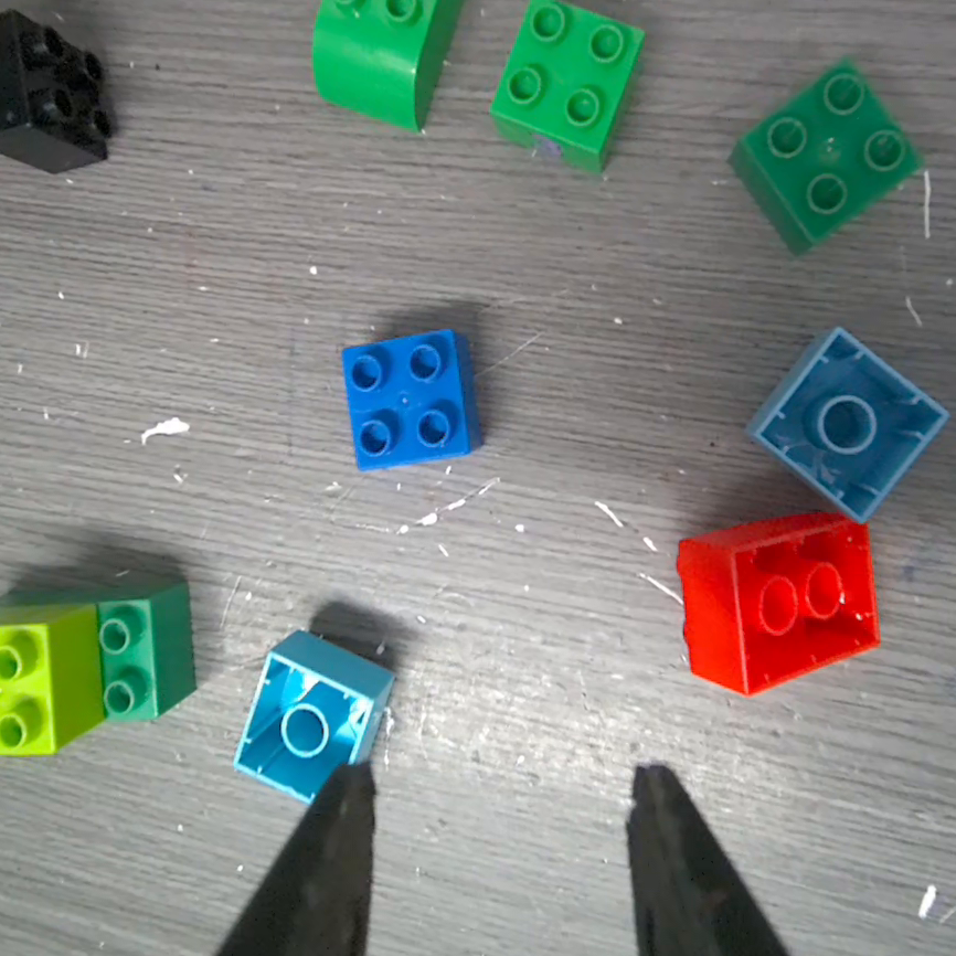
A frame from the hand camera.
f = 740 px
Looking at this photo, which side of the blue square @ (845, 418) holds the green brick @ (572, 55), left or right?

left

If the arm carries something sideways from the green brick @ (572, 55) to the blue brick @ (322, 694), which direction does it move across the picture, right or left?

left

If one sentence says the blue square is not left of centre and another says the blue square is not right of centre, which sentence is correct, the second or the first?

the first

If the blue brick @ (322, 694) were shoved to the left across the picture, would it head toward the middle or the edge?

the edge

